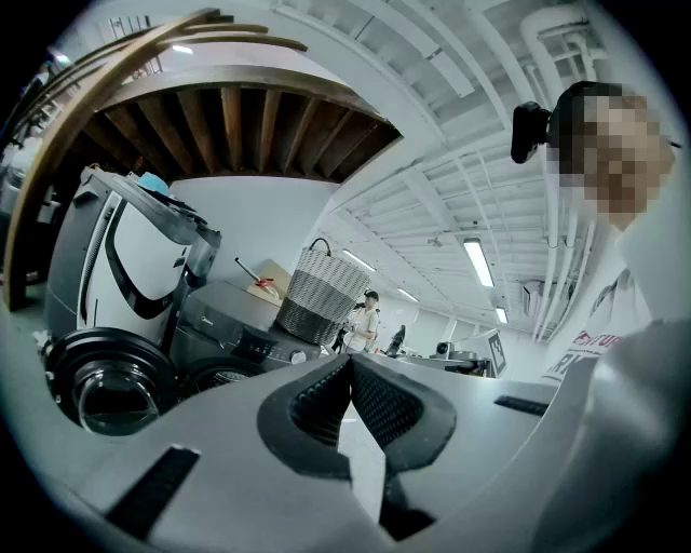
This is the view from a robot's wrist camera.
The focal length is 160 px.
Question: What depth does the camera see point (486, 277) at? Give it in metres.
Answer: Approximately 1.93 meters

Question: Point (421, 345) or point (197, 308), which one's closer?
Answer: Point (197, 308)

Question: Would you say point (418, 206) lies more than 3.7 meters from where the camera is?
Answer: Nope

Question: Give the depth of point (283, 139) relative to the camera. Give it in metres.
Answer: Approximately 1.16 meters

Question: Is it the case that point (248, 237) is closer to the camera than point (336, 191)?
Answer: Yep

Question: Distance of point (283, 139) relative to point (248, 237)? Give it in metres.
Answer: Approximately 1.09 meters

